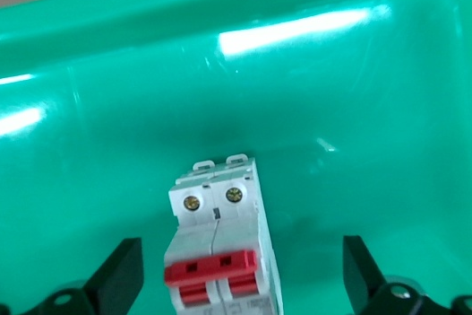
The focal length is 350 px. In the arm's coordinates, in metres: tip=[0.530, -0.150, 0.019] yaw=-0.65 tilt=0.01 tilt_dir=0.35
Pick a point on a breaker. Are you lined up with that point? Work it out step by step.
Breaker: at (220, 266)
Going straight down, the gripper lands at: (242, 243)
Offset right in the image ≈ -0.004 m
Offset up in the image ≈ 0.016 m (measured parallel to the ground, though from here the point appears below the landing spot)
Image right, in the arm's axes = (cos(yaw), sin(yaw)) = (cos(-0.65), sin(-0.65)) = (0.796, -0.605)
Image up, in the arm's axes = (-sin(yaw), cos(yaw)) = (0.605, 0.796)
Move = offset right · image right + offset up · image up = -0.004 · (0.796, -0.605) + 0.016 · (0.605, 0.796) = (0.006, 0.015) m
Goal = tip + move = (0.530, -0.150) + (0.006, 0.015) = (0.536, -0.135) m
Distance to move = √(0.006² + 0.015²) = 0.016 m
Lined up (within 0.02 m)? 0.016 < 0.02, so yes
